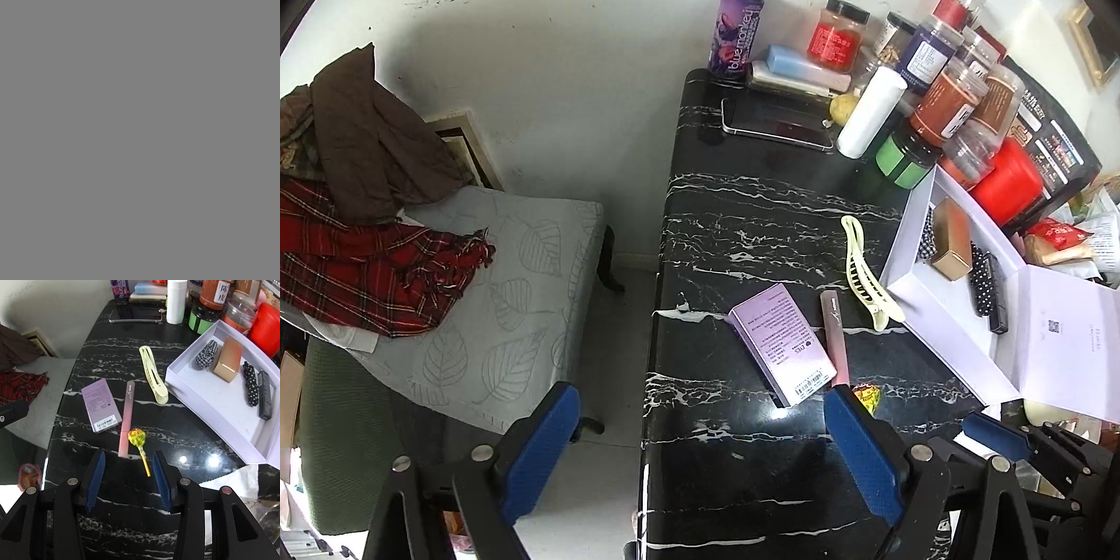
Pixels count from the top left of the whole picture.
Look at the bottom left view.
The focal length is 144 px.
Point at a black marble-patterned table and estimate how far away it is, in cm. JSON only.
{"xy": [122, 518], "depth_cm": 19.6}
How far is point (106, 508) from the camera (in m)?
0.204
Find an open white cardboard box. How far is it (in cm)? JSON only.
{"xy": [221, 405], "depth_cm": 22.7}
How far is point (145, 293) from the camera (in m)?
0.316
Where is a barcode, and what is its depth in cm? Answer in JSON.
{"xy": [105, 423], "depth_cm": 23.3}
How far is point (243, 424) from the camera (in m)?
0.210
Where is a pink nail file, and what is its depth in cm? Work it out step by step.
Position in the image: (127, 418)
Opposite edges: (122, 456), (130, 380)
Size in the image = √((130 − 122)² + (456 − 380)²) = 76 px
Actual size ≈ 13.2 cm
Depth = focal length × actual size / size in the image = 144 × 13.2 / 76 = 25.0 cm
